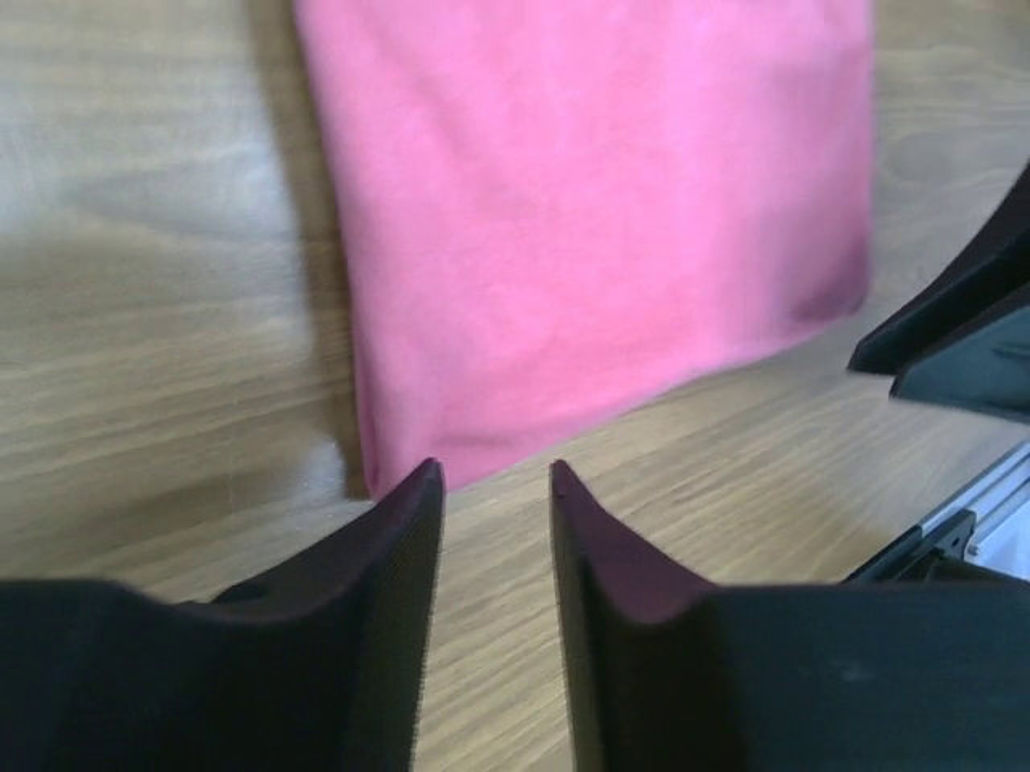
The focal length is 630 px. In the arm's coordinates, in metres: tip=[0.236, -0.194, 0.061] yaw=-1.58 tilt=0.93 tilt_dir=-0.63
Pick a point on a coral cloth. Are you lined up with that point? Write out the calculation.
Coral cloth: at (602, 197)
Spot straight below the gripper: (412, 441)
Error right in the picture: about 0.074 m
Error up in the picture: about 0.073 m
Picture right, in the arm's axes = (cos(yaw), sin(yaw)) = (cos(-1.58), sin(-1.58)) = (-0.009, -1.000)
Picture up, in the arm's axes = (-sin(yaw), cos(yaw)) = (1.000, -0.009)
Move = error right * picture right + error up * picture up = 0.074 * (-0.009, -1.000) + 0.073 * (1.000, -0.009) = (0.072, -0.075) m
New position = tip + move = (0.236, -0.194) + (0.072, -0.075) = (0.308, -0.269) m
Length of the move = sqrt(0.072^2 + (-0.075)^2) = 0.104 m
Lined up (within 0.02 m)? 0.104 >= 0.02, so no
